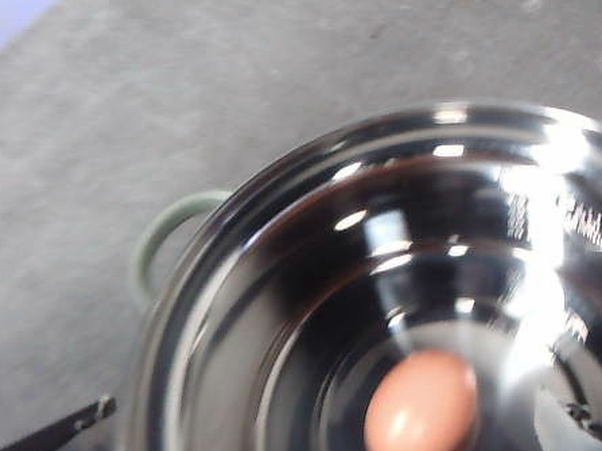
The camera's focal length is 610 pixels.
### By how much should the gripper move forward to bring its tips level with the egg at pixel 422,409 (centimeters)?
10.5 cm

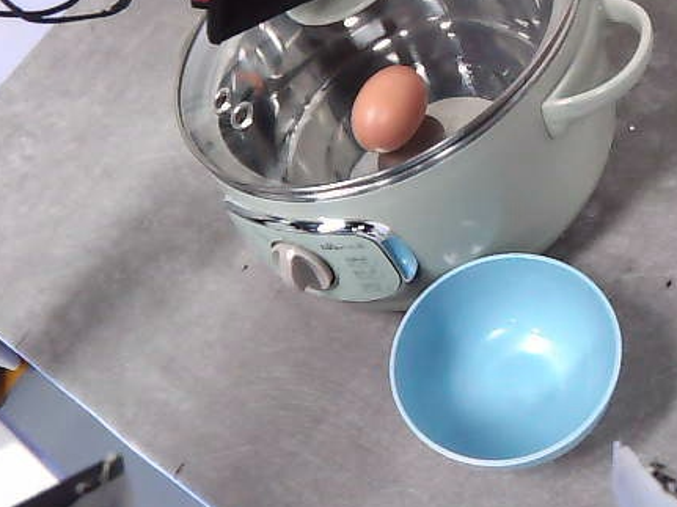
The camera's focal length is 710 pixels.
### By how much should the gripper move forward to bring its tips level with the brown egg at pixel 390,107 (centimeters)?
33.6 cm

